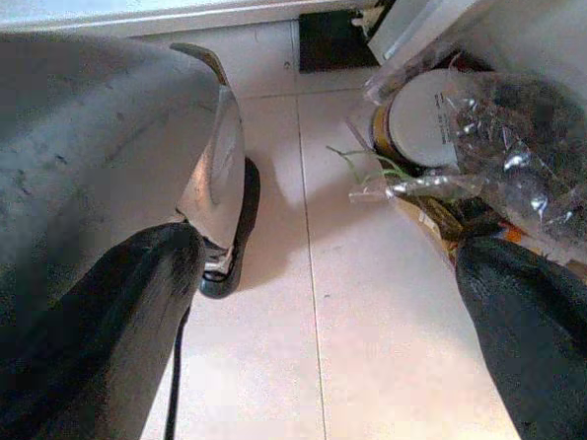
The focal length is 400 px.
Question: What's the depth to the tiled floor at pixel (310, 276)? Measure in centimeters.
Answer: Its depth is about 57 cm.

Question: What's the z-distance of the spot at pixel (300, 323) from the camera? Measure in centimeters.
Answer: That's 57 cm.

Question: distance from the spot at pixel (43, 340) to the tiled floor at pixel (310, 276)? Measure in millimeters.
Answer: It's about 514 mm.

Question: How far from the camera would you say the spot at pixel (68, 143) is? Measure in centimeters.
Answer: 9 cm or so.

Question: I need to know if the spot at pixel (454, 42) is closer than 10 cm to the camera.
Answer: no

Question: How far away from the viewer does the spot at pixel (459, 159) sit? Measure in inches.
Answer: 11 in, roughly.

